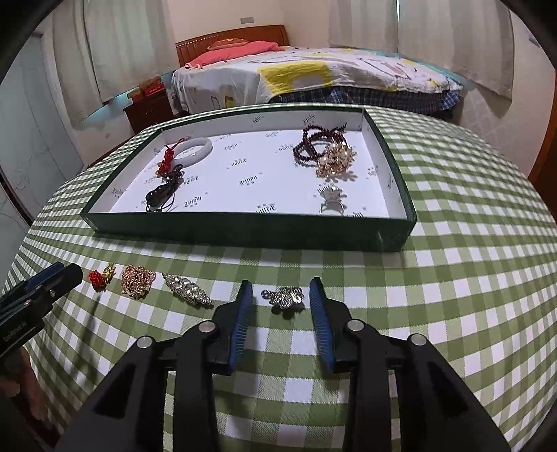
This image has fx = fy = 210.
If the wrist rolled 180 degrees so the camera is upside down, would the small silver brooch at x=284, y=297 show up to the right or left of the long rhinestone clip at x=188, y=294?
left
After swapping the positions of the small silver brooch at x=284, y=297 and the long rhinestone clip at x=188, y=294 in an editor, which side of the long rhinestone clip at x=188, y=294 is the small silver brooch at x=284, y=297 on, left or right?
left
